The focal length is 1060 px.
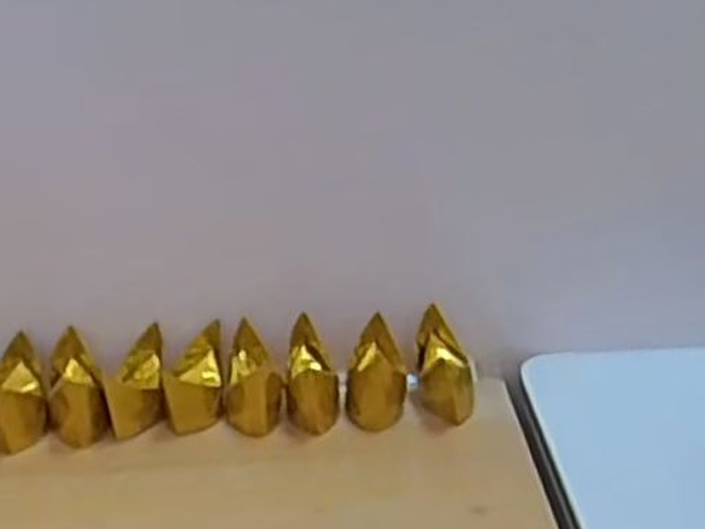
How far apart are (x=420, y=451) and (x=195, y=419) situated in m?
0.12

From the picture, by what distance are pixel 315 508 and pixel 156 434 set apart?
11.2 centimetres

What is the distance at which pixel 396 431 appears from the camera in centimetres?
58.2

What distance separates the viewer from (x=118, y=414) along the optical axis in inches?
22.71

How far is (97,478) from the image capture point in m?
0.56

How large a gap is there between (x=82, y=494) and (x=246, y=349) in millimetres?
119

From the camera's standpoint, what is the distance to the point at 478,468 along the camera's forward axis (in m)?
0.55

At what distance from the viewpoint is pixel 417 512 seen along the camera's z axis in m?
0.52

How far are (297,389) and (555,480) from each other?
0.15 meters

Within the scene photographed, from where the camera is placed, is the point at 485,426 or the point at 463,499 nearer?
the point at 463,499

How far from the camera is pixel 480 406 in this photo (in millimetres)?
600

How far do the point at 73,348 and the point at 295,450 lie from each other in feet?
0.46

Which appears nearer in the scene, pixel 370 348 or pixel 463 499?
pixel 463 499

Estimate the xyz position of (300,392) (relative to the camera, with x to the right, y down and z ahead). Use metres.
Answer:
(-0.029, 0.071, 0.585)

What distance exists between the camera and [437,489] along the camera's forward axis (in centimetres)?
53.8

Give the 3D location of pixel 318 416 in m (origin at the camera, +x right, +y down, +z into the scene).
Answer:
(-0.019, 0.083, 0.581)

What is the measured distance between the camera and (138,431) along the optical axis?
584 mm

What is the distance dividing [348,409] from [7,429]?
183mm

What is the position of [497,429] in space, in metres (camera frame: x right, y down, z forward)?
(0.080, 0.091, 0.580)

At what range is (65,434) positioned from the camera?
0.57 meters
